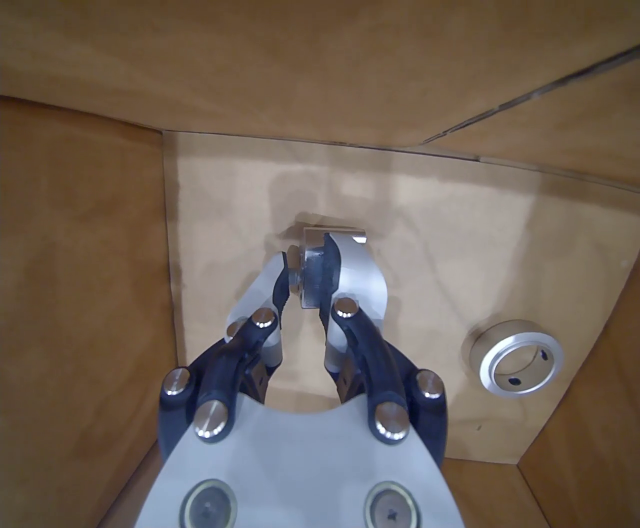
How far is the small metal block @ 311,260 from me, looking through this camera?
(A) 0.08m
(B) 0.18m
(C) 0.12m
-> (C)
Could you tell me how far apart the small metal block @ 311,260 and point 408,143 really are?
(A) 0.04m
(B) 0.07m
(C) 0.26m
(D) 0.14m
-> (B)
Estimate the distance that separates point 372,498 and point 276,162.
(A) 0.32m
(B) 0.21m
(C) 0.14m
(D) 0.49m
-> (C)
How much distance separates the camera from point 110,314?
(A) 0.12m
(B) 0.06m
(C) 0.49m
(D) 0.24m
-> (A)
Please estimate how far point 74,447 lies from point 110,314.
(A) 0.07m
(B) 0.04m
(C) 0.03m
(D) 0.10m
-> (A)
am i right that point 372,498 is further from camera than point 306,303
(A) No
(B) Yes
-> (A)
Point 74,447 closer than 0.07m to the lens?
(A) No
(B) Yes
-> (A)
